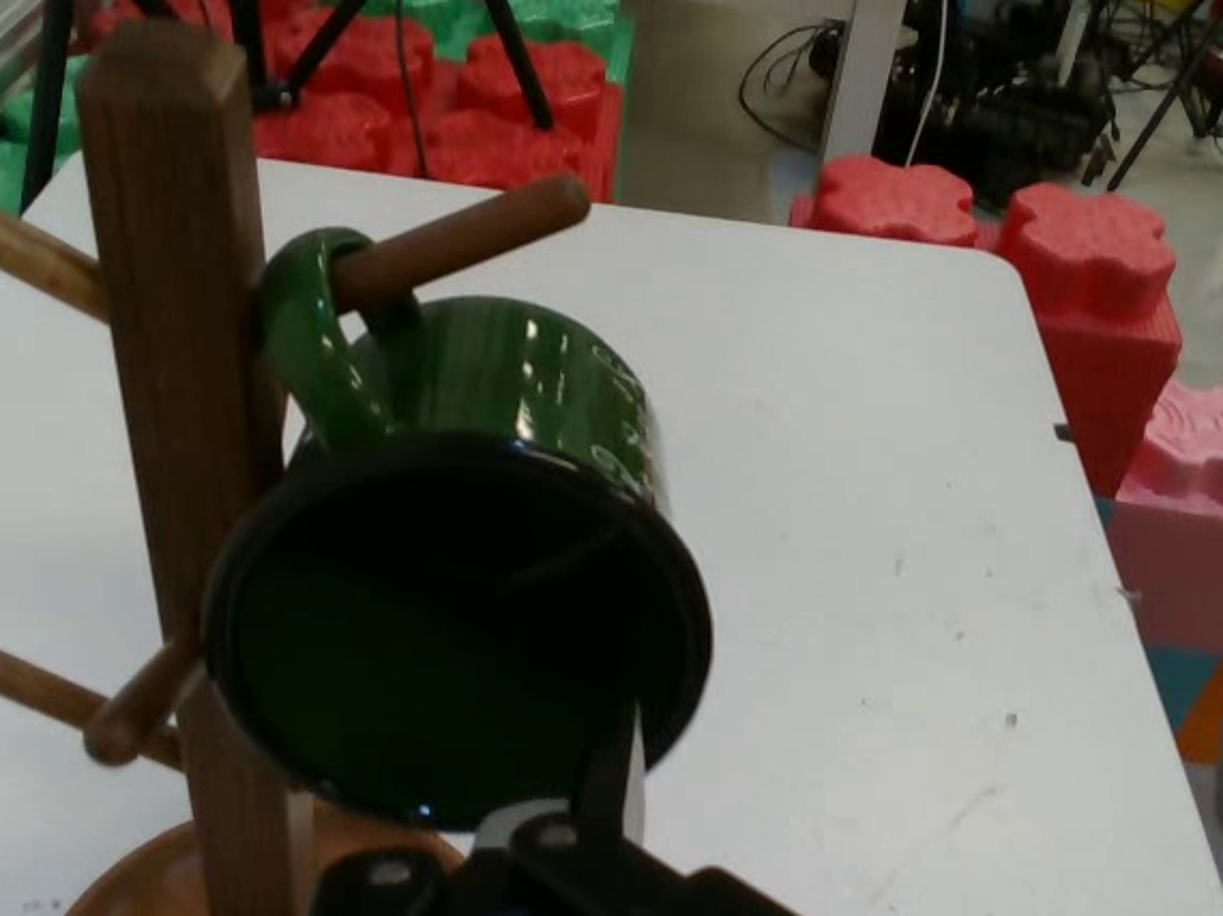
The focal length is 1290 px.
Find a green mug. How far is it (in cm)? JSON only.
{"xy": [460, 584], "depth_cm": 28.9}
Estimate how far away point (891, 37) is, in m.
1.329
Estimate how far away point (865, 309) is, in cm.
77.6
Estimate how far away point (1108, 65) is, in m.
2.214
